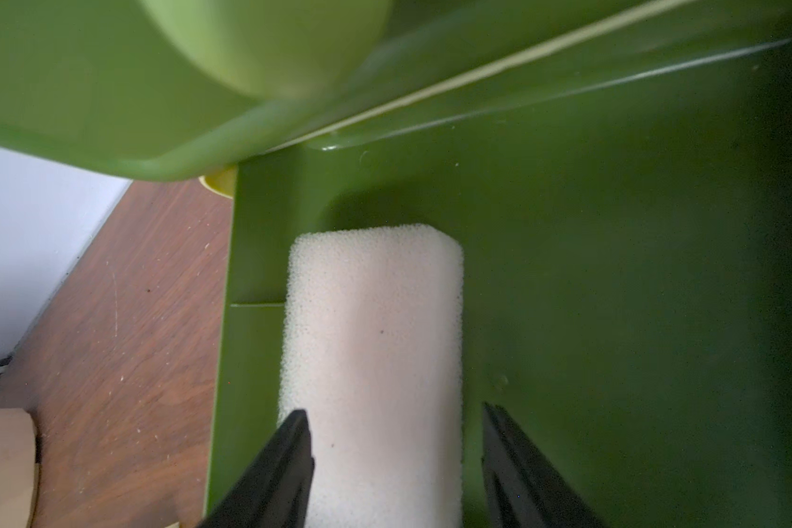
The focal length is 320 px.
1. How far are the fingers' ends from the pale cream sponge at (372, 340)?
approx 28 mm
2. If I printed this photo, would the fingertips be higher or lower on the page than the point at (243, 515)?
higher
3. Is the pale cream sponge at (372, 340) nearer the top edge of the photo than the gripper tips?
yes
